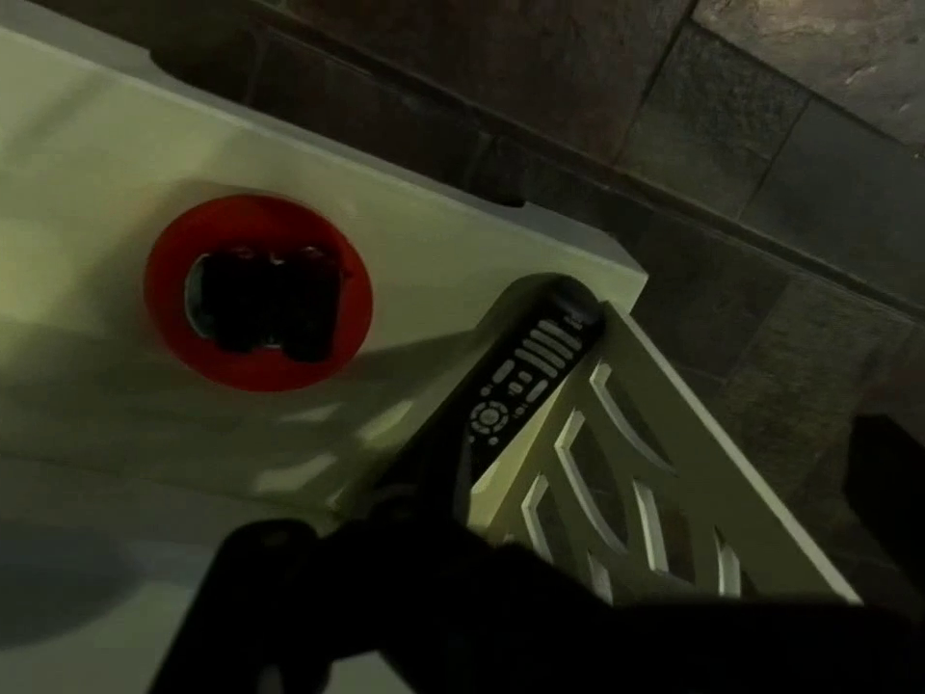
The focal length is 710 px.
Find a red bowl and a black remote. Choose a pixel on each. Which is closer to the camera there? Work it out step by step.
Red bowl: pixel (167, 288), depth ≈ 38.4 cm
Black remote: pixel (520, 375), depth ≈ 47.6 cm
Depths: 38.4 < 47.6
Answer: red bowl
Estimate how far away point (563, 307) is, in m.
0.465
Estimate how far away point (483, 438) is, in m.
0.494
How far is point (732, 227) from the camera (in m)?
0.604
